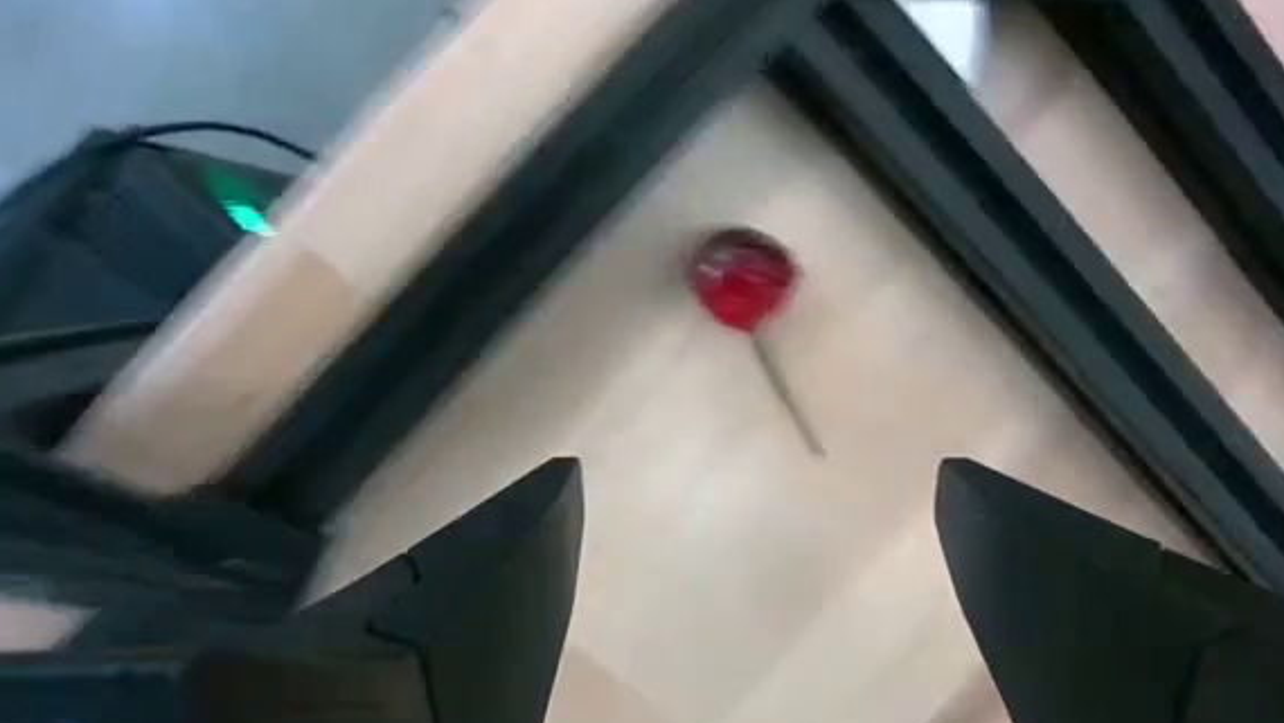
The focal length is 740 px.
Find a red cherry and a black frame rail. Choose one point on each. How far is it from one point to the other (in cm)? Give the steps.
Red cherry: pixel (742, 275), depth ≈ 14.1 cm
Black frame rail: pixel (796, 21), depth ≈ 12.8 cm
Difference in the image plane ≈ 4.4 cm
Depth difference = 14.1 − 12.8 = 1.3 cm
Straight-line distance = √(difference in the image plane² + depth difference²) = √(4.4² + 1.3²) = 4.6 cm
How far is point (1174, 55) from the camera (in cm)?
14.4
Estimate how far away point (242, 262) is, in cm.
13.6
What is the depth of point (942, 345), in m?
0.165
